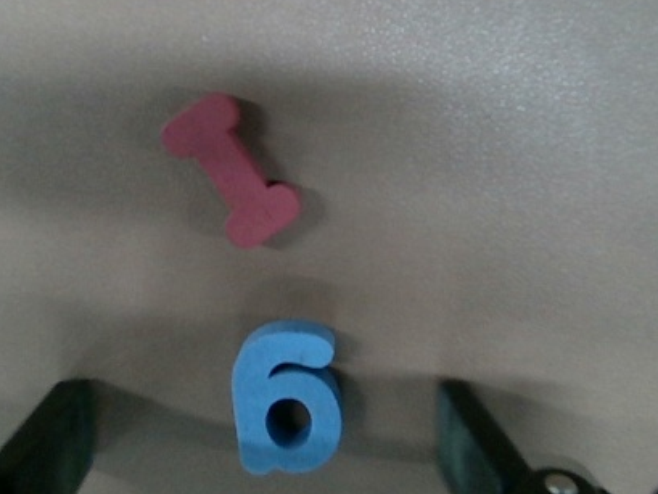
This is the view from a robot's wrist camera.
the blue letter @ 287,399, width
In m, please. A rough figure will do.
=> 0.02 m
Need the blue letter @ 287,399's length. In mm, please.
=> 33 mm
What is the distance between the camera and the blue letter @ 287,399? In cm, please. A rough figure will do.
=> 14 cm
